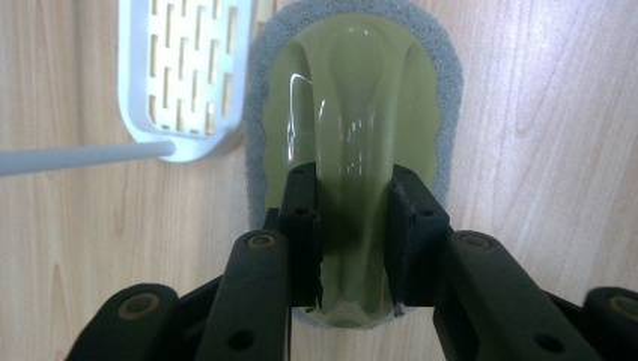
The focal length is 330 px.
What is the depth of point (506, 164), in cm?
16.1
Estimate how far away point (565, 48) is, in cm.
14.7
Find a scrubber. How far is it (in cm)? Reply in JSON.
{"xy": [355, 86], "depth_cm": 9.1}
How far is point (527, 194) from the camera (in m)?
0.161
